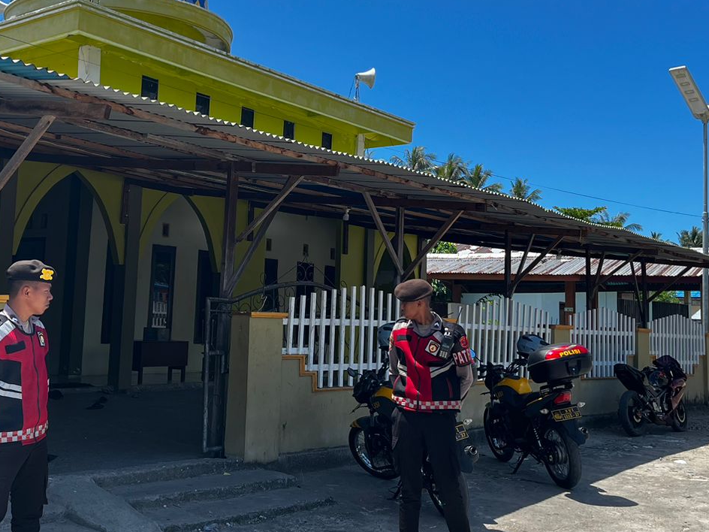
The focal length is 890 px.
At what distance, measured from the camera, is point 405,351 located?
516cm

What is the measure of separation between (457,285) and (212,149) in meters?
17.6

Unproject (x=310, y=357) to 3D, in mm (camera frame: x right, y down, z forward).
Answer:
(-414, 841, 8333)

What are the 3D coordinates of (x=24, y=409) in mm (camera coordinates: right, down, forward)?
(-1560, 679, 4144)

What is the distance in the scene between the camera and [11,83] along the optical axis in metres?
5.41

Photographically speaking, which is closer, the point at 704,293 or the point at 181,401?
the point at 181,401

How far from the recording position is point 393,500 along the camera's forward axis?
7284mm

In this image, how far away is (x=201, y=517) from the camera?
20.7 ft

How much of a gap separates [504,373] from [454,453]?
3.89 metres

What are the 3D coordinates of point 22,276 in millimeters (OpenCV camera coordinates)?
(-1603, 52, 4199)

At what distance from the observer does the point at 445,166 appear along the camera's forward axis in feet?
141

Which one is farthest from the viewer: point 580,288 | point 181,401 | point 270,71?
point 580,288

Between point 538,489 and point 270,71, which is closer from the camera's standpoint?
point 538,489

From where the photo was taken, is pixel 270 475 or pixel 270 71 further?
pixel 270 71

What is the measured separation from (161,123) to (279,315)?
2176 mm

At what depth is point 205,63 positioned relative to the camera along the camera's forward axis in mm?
13739

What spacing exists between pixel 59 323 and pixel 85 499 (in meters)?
6.94

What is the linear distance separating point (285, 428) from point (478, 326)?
3.18 metres

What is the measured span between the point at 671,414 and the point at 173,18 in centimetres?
979

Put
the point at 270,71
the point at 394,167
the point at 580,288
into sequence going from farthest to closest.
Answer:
the point at 580,288
the point at 270,71
the point at 394,167

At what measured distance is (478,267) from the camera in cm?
2227

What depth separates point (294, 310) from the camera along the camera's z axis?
823 centimetres

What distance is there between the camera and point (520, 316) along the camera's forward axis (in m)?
11.2
